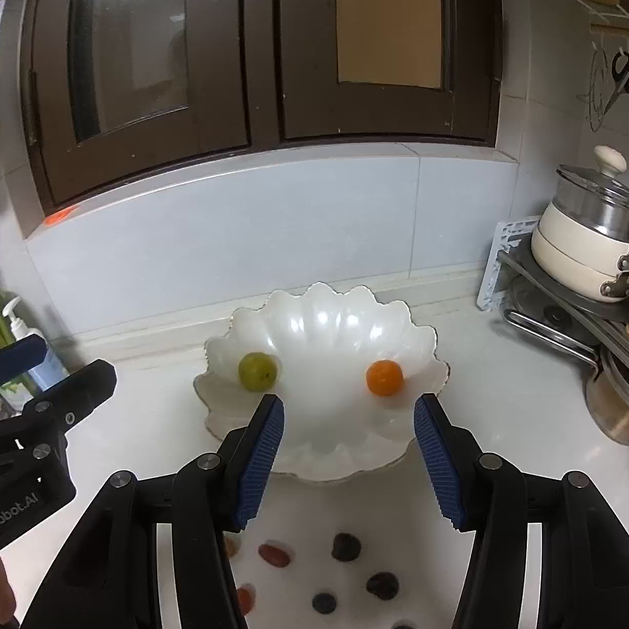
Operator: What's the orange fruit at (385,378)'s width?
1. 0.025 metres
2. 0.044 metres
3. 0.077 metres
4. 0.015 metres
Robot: 2
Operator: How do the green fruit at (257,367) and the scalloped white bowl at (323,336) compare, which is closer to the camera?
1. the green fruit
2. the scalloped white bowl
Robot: 1
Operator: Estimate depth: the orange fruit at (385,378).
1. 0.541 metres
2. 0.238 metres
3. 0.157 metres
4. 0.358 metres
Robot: 4
